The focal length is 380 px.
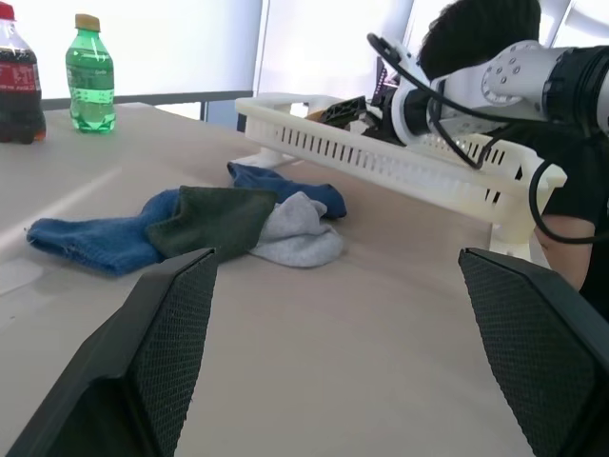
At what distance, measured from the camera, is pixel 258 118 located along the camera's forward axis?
436 mm

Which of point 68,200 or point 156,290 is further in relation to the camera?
point 68,200

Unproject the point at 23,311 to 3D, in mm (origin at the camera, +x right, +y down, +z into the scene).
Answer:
(-173, 51, 229)

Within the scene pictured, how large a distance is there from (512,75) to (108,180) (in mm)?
425

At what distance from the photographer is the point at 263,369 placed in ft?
0.724

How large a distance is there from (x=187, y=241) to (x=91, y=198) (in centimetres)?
14.7

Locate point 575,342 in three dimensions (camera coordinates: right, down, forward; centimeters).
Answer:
(4.4, 1.8, 6.0)

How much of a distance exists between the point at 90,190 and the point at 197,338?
1.223 ft

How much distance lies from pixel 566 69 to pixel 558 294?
0.308 m

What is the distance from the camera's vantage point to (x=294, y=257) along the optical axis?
1.088 feet

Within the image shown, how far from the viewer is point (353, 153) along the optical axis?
0.394m

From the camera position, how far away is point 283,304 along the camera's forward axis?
280 millimetres

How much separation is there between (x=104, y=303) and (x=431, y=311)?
243 mm

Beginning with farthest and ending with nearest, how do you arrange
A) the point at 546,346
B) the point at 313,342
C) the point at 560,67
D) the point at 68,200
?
the point at 68,200, the point at 560,67, the point at 313,342, the point at 546,346

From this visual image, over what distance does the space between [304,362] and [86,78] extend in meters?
0.514

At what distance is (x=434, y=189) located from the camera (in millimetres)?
369

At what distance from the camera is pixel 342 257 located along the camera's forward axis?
36.2 cm

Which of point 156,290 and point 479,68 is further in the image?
point 479,68

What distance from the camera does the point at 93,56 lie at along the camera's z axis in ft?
1.689

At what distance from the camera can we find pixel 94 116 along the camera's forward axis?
1.823 feet

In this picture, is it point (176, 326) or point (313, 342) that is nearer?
point (176, 326)

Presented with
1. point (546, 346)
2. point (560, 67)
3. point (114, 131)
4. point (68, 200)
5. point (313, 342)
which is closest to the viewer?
point (546, 346)

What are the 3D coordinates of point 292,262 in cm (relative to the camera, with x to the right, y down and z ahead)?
(-1.0, 2.8, 32.9)
